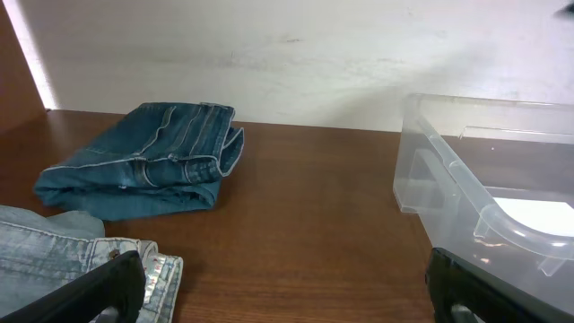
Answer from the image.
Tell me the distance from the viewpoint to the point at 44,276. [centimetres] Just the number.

25.0

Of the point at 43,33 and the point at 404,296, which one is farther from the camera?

point at 43,33

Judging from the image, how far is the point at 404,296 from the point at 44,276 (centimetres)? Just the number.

32.7

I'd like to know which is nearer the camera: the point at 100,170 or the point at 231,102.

point at 100,170

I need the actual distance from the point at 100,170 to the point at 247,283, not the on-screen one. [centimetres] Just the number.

22.7

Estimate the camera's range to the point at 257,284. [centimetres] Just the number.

28.5

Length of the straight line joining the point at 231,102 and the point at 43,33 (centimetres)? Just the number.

39.1

